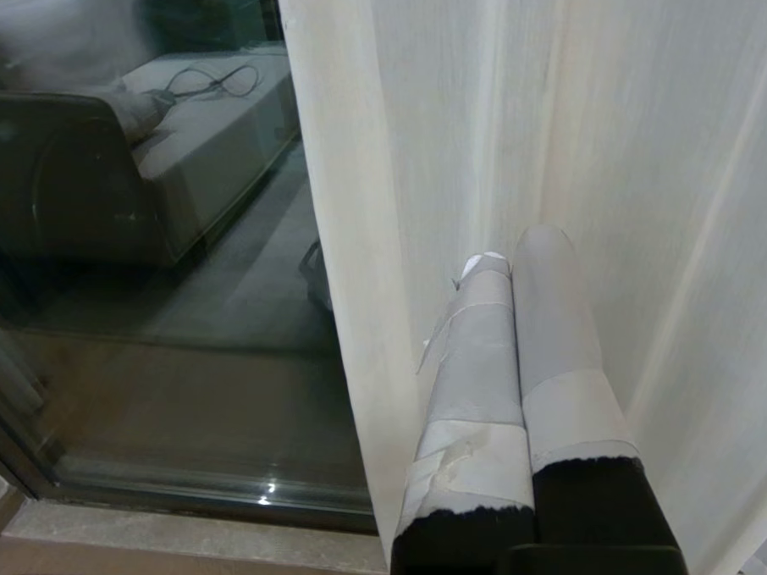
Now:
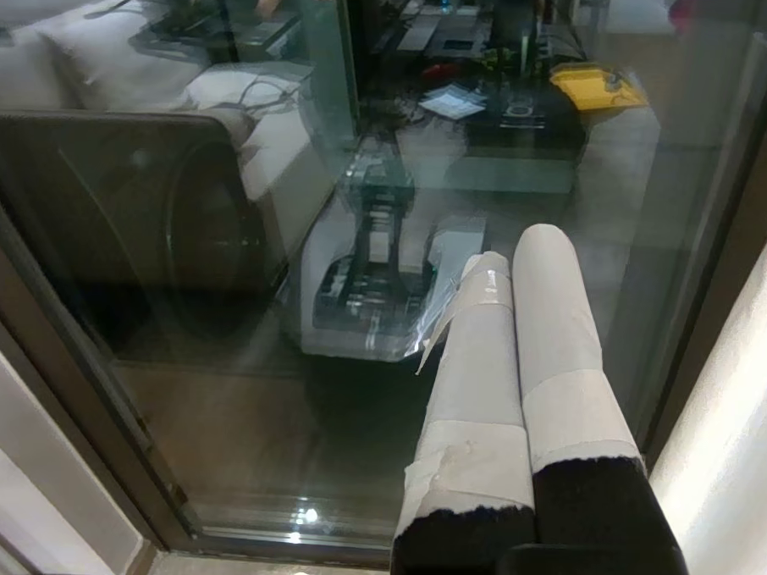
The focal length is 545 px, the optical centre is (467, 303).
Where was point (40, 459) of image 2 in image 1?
out of view
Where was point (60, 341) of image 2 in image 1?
out of view
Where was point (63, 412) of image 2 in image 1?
out of view
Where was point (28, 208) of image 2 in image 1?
out of view
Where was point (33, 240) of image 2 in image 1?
out of view
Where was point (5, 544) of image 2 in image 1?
out of view
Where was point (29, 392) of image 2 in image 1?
out of view
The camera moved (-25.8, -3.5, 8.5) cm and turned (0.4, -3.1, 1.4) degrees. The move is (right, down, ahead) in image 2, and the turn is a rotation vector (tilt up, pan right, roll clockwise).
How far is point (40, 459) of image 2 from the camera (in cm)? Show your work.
In image 1: out of view, so can't triangulate
Depth by eye ≈ 96.4 cm
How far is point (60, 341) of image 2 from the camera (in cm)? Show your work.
In image 1: out of view, so can't triangulate
Depth by eye ≈ 86.4 cm
